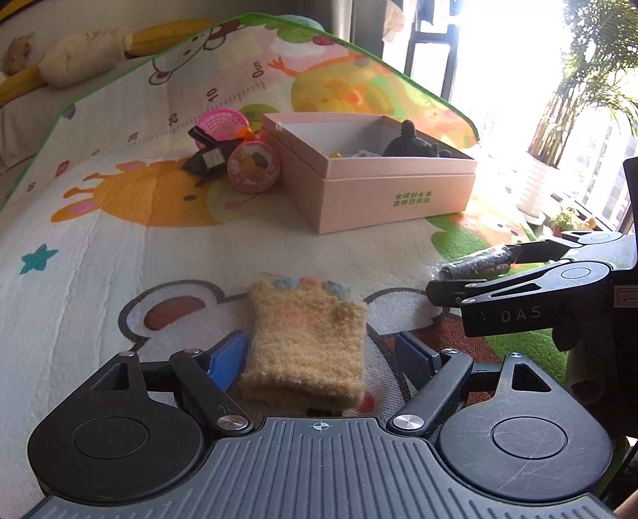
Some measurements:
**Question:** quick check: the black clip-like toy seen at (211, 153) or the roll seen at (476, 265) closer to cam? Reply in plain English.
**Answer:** the roll

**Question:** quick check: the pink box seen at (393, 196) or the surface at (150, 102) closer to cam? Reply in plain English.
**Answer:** the pink box seen at (393, 196)

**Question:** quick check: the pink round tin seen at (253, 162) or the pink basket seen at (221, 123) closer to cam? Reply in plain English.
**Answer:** the pink round tin

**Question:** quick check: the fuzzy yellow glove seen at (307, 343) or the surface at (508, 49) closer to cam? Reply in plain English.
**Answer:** the fuzzy yellow glove seen at (307, 343)

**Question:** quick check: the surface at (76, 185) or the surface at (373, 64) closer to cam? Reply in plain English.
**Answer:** the surface at (76, 185)

